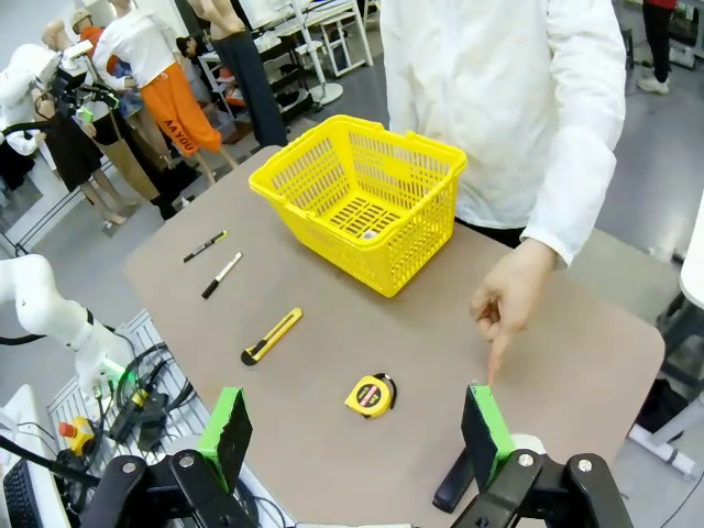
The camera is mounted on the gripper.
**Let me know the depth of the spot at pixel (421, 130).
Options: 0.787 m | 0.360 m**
0.787 m

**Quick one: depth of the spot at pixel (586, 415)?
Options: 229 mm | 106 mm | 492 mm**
492 mm

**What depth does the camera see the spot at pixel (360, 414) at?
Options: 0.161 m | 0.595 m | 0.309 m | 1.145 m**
0.595 m

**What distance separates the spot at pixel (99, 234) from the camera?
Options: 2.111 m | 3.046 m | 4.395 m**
3.046 m

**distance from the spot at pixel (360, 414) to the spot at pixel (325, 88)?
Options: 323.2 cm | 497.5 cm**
323.2 cm

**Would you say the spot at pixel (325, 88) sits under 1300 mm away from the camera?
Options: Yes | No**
No

